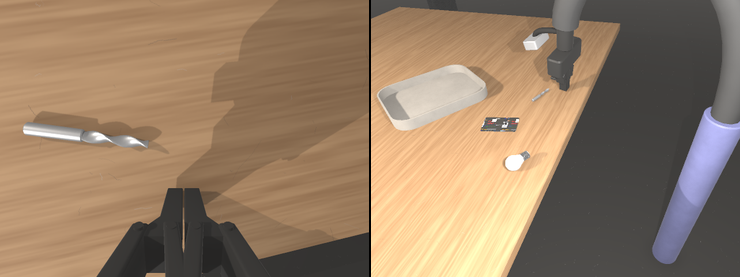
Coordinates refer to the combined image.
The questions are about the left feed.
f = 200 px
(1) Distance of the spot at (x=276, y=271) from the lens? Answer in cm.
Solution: around 95.7 centimetres
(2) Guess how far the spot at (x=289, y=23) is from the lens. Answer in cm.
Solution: around 12.1 centimetres
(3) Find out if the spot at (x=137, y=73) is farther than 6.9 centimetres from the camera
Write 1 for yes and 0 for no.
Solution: 1
